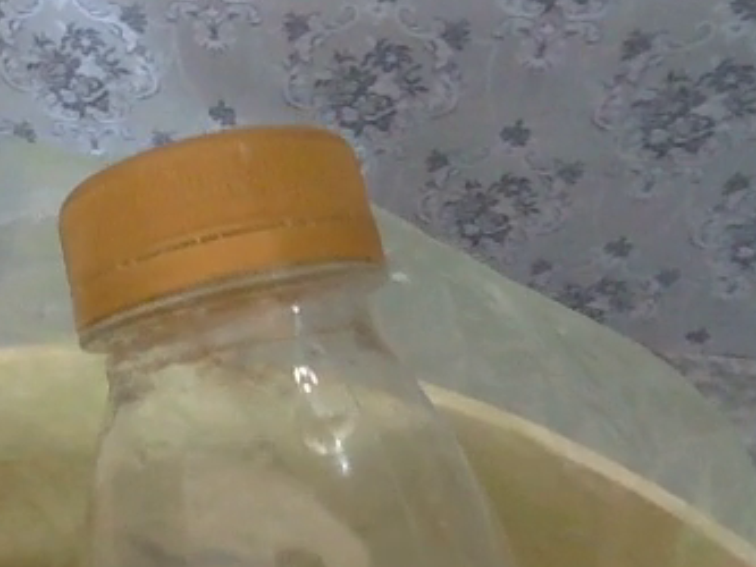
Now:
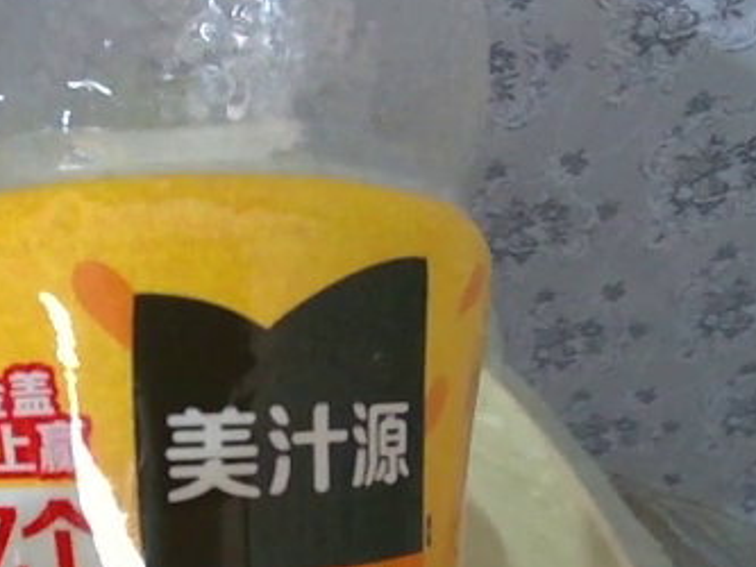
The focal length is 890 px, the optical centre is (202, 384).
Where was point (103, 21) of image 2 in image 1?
out of view
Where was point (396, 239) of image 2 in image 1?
moved
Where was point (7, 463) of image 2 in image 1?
out of view
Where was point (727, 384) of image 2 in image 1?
out of view
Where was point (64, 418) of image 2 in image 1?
out of view
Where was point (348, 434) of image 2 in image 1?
out of view
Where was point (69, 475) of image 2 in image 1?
out of view
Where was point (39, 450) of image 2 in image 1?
out of view
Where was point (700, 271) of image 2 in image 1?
out of view
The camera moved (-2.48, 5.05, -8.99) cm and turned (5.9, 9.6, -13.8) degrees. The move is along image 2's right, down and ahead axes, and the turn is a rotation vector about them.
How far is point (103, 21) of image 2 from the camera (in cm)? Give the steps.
In image 1: out of view, so can't triangulate
Depth by eye ≈ 6.6 cm
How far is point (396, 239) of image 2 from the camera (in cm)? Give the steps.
In image 1: it moved, so can't triangulate
Depth by eye ≈ 6.4 cm
